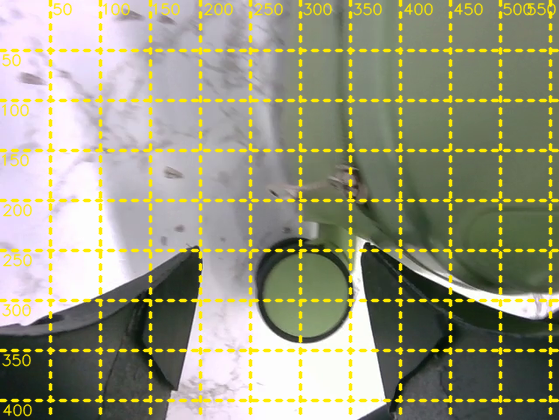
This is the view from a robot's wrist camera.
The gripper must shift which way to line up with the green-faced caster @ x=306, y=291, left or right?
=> right
